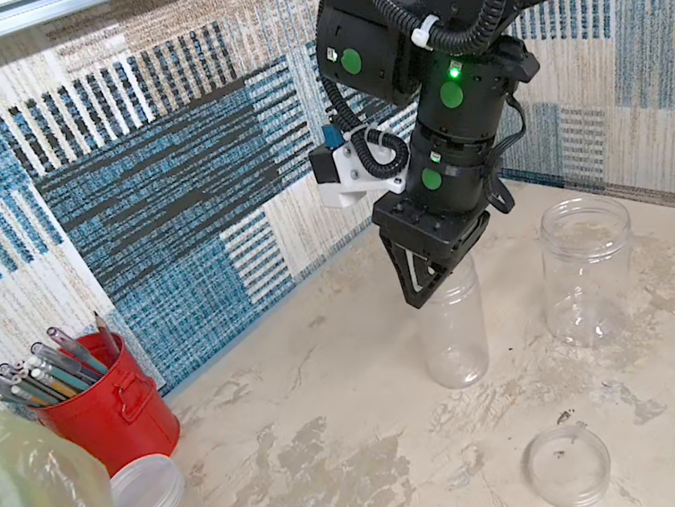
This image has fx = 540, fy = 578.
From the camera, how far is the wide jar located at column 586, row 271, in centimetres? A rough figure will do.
about 47 centimetres

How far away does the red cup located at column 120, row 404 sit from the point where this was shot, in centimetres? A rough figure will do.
about 54 centimetres

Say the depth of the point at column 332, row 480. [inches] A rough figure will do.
about 19 inches

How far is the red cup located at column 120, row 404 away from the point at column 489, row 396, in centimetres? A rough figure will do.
about 35 centimetres

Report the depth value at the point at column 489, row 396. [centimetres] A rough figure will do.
about 48 centimetres

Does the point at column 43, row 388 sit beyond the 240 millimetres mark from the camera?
yes

